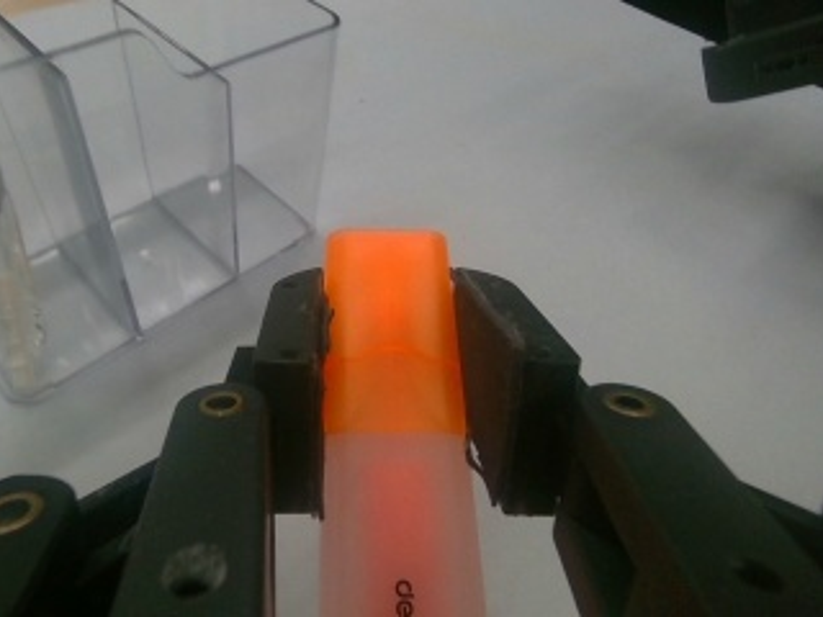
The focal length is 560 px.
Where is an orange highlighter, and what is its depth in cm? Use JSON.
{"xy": [402, 569], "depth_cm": 6.9}
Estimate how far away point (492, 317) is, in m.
0.083
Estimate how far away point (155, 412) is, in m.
0.174
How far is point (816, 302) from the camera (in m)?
0.232
